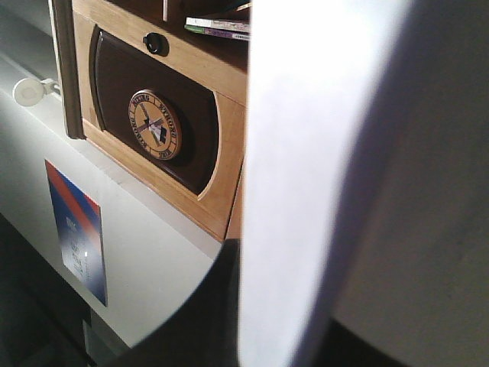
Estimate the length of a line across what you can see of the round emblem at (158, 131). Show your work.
Physical size ≈ 16.9 cm
Endpoints: (137, 92), (173, 157)
Apparent size = √((173 - 137)² + (157 - 92)²) = 74 px
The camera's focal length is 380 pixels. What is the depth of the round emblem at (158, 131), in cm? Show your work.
Depth = focal length × physical size / apparent size = 380 × 16.9 / 74 = 86.8 cm
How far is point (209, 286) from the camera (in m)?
0.086
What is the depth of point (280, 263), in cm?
8.7
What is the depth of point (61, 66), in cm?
103.6
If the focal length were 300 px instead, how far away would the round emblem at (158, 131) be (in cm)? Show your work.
Depth = focal length × physical size / apparent size = 300 × 16.9 / 74 = 68.5 cm
